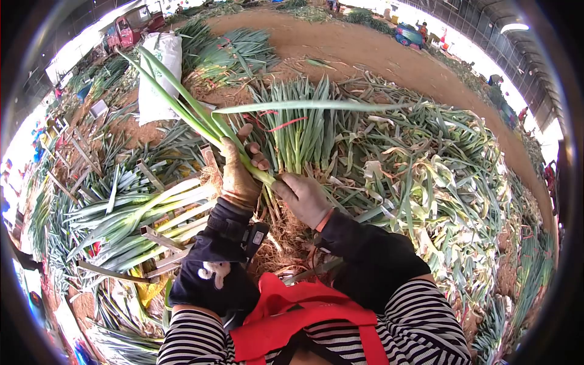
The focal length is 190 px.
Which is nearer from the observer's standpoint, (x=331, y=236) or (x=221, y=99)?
(x=331, y=236)

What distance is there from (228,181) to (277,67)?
66.17 inches

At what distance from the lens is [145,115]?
1071 mm

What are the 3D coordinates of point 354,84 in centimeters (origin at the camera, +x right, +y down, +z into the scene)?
(62.4, -89.4, 146.8)

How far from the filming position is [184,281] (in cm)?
25.8

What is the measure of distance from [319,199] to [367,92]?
149.9cm

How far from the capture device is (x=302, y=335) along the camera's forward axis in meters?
0.21

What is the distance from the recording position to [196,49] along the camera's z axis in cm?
127.1

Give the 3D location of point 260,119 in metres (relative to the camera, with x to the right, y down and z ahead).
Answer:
(-0.165, -0.400, 1.142)

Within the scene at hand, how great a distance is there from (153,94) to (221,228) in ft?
4.26

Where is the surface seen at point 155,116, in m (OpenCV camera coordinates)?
(-1.001, -0.498, 1.096)

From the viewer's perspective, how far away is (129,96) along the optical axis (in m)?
1.41

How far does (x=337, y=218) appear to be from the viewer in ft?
1.08

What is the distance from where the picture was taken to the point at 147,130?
1.17 m

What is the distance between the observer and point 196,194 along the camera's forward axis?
70.7cm

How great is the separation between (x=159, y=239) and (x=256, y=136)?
767mm

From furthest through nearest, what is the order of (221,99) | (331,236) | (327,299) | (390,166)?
(221,99) > (390,166) > (327,299) > (331,236)

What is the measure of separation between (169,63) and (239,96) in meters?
0.64

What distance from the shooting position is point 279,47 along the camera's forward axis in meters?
1.99

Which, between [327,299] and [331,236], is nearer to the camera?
[331,236]

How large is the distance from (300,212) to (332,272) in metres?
0.51

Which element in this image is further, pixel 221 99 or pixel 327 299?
pixel 221 99

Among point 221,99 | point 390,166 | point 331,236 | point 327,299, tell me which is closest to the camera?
point 331,236
